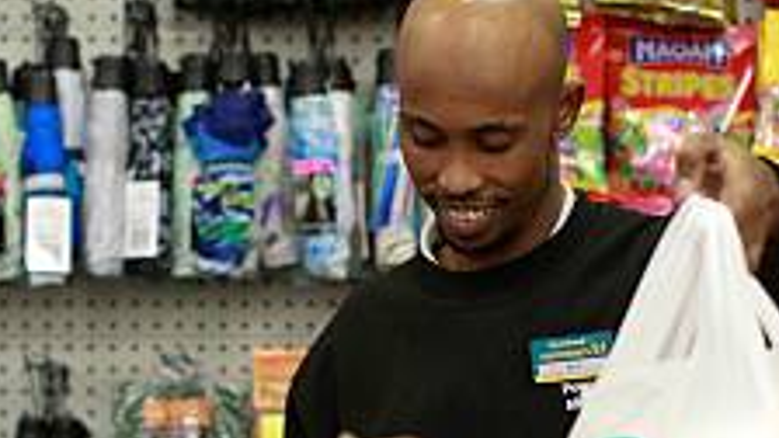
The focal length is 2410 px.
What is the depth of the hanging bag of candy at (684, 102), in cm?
423.0
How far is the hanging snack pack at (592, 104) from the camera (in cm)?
418.4
